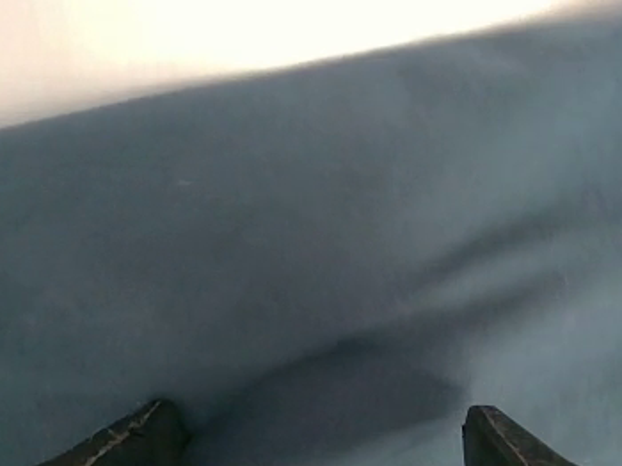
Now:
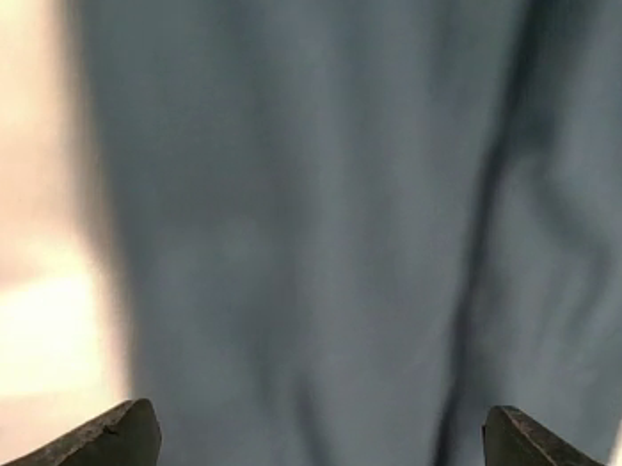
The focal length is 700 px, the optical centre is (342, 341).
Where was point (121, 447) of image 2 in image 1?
on the gripper
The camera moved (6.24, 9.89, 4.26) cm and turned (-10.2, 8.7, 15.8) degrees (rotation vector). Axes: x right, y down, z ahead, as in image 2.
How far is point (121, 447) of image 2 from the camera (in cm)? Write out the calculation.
Match in image 1: it moves with the camera, so can't triangulate
Estimated depth: about 12.9 cm
